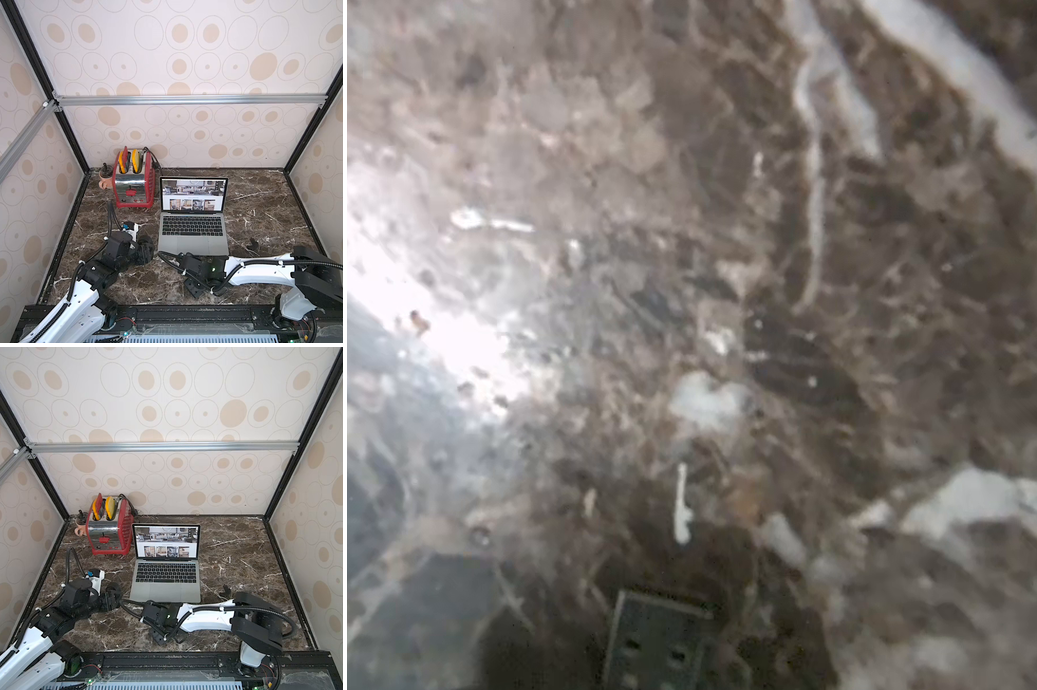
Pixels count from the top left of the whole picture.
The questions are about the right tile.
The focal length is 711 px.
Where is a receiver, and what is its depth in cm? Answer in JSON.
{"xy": [649, 668], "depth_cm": 9.4}
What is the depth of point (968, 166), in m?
0.083
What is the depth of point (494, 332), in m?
0.091
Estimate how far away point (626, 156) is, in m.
0.085
